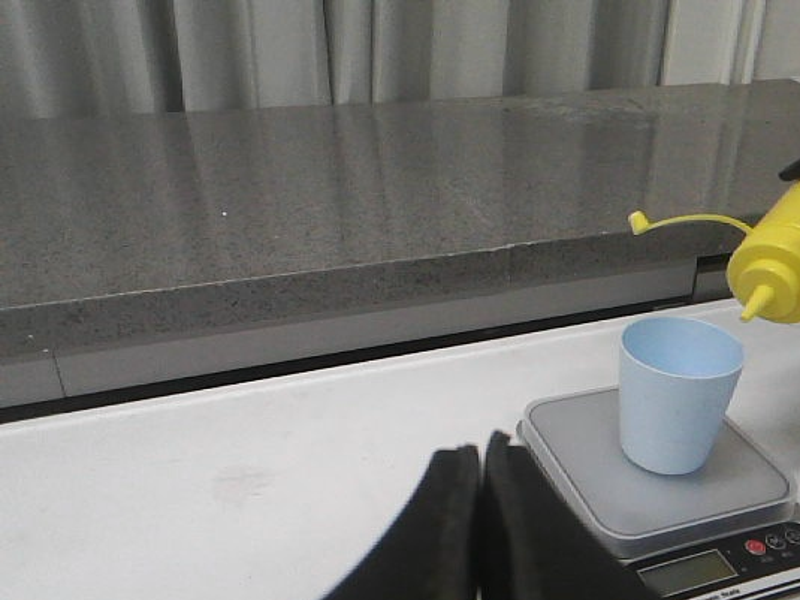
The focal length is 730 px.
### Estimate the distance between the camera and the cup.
Approximately 49.0 centimetres

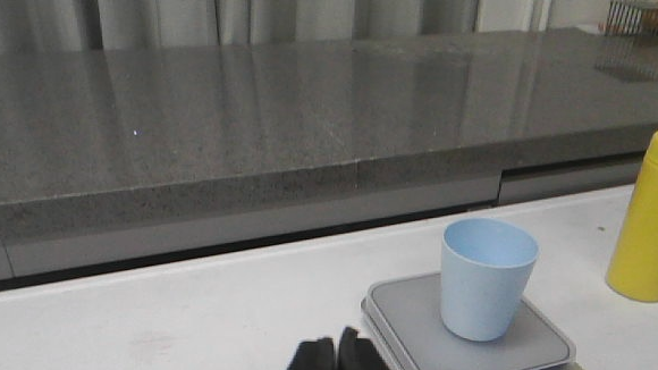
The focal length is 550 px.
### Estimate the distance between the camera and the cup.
Approximately 48.0 centimetres

